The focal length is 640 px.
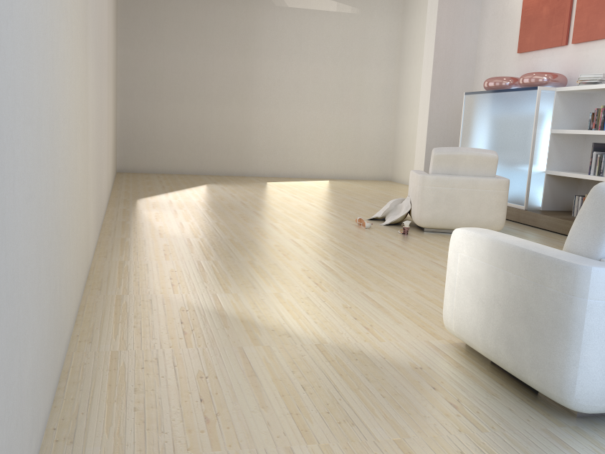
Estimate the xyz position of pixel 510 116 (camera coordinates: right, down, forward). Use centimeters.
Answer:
(250, -132, 773)

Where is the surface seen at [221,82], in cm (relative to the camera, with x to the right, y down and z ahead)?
(-150, -268, 1185)

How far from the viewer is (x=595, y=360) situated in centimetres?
214

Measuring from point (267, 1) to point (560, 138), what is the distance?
6.54 meters

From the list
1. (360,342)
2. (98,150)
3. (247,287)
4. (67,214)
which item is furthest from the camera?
(98,150)

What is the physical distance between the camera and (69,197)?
270 cm

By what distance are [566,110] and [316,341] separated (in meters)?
5.62

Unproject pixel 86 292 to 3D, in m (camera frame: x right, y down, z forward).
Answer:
(-1.21, 0.37, 3.53)

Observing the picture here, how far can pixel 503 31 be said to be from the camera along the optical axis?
913cm

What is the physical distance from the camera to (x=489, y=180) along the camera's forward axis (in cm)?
622

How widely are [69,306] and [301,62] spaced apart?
33.3 ft

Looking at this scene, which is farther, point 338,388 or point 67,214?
point 67,214

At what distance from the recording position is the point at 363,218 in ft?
23.6

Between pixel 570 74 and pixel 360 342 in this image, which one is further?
pixel 570 74

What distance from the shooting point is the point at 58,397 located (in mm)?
2184

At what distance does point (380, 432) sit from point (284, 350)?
0.80 metres

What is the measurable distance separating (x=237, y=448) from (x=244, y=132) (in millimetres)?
10528

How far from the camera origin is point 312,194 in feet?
31.5

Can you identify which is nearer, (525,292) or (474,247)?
(525,292)

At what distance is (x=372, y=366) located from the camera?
105 inches

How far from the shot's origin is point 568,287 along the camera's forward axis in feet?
7.11

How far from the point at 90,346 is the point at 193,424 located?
86 cm

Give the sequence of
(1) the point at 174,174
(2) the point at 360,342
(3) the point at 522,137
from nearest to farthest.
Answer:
(2) the point at 360,342 → (3) the point at 522,137 → (1) the point at 174,174
